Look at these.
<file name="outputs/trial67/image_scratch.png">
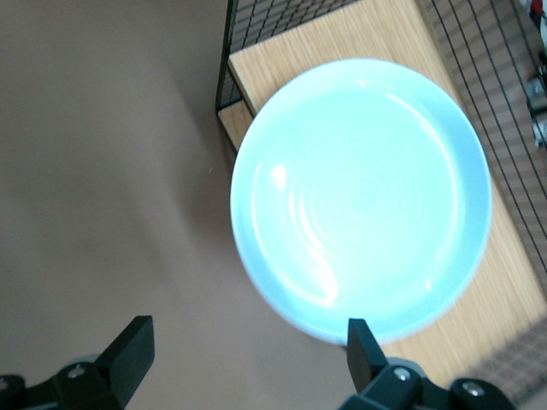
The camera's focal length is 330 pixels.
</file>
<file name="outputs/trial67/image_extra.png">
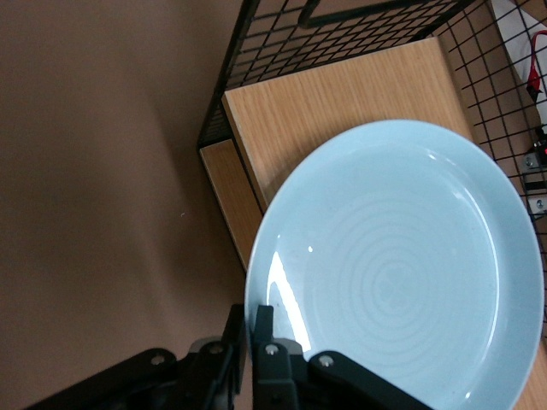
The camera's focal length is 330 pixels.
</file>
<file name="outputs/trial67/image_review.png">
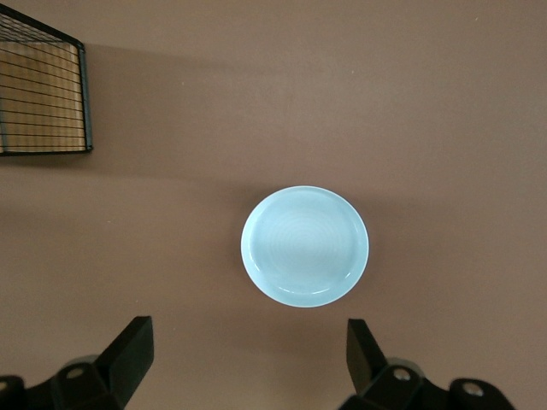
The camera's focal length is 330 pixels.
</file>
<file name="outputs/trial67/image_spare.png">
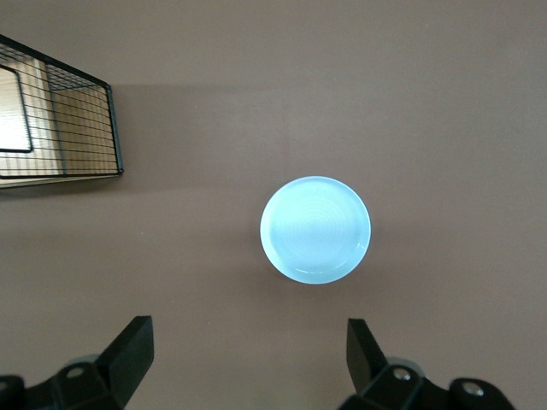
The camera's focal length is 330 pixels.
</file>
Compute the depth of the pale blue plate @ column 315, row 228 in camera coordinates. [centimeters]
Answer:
About 57.1 cm.
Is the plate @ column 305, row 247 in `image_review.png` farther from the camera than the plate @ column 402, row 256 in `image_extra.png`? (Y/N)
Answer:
Y.
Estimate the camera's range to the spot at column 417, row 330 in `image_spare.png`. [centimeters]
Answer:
About 58.4 cm.
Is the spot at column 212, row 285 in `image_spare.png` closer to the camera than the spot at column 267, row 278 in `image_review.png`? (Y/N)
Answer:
N.
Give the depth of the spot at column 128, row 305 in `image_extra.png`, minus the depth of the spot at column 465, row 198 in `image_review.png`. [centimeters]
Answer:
-16.7 cm.
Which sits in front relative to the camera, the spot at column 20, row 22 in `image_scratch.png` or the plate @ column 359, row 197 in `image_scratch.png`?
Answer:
The plate @ column 359, row 197 in `image_scratch.png`.
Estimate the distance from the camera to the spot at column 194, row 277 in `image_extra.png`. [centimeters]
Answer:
About 31.3 cm.
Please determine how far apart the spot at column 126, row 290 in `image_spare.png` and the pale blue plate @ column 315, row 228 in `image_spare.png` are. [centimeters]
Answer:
About 37.2 cm.
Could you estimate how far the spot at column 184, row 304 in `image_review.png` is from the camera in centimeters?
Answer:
About 53.9 cm.
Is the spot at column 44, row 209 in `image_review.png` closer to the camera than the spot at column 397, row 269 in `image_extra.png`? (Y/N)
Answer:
N.
